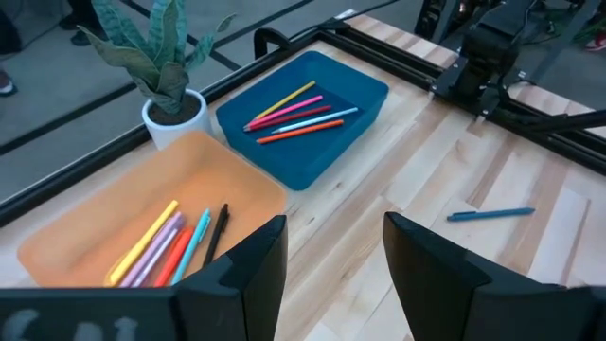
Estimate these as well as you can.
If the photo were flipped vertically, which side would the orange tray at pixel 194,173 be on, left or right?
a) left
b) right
a

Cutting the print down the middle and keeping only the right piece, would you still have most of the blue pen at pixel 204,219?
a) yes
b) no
b

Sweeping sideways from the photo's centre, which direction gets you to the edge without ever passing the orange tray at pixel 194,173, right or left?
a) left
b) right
b

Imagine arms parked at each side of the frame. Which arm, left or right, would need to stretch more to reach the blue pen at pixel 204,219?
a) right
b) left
a

